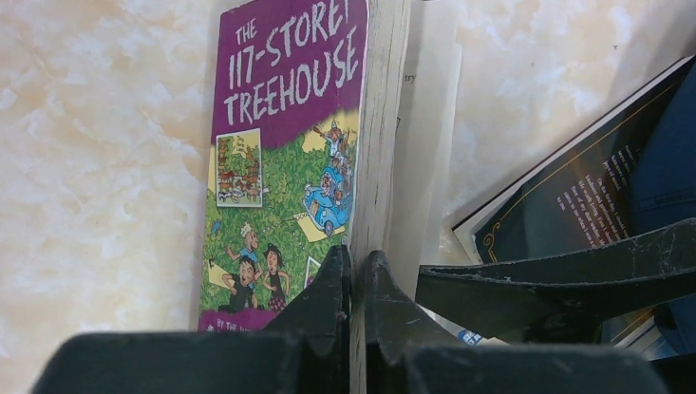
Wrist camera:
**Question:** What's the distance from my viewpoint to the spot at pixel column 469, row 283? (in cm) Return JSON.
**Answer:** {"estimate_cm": 16.7}

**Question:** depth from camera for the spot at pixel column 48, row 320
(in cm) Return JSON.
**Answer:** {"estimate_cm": 24.0}

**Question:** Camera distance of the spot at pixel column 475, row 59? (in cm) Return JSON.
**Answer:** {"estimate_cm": 26.3}

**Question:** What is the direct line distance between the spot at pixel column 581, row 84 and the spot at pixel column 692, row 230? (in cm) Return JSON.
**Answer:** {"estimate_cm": 18.3}

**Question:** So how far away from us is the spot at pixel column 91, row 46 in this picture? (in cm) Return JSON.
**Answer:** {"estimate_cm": 23.1}

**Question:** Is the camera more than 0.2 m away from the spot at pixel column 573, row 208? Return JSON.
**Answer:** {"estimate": true}

